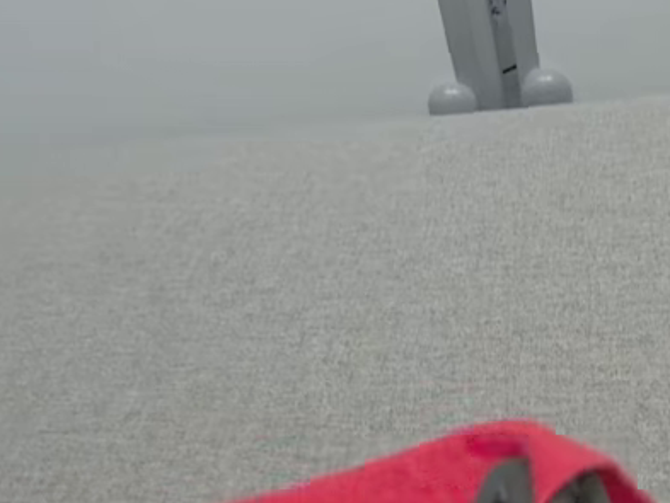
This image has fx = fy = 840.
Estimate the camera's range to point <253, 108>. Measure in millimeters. Around 741 mm.
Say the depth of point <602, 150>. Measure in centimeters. It's 33.2 cm away.
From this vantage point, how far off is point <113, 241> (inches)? 14.2 in from the camera.
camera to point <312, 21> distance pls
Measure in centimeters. Roughly 68.1 cm.
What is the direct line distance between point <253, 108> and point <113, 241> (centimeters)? roughly 39.6 cm
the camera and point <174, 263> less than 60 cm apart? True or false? true
